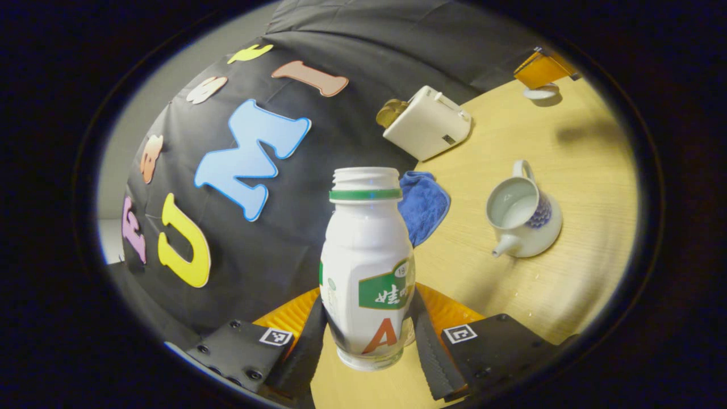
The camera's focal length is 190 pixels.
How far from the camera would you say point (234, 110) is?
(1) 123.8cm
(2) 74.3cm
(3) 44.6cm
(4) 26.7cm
3
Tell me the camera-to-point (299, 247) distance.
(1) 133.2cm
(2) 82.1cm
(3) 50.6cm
3
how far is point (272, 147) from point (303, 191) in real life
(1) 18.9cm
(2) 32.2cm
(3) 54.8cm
1
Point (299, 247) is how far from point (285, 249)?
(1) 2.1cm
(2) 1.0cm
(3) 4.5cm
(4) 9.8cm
3
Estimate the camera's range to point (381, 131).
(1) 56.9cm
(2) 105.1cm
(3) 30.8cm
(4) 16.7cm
1
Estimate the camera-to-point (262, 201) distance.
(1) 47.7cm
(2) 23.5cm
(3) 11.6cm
1
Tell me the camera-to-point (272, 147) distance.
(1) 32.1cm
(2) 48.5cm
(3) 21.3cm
2
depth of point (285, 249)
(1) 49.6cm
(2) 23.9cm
1
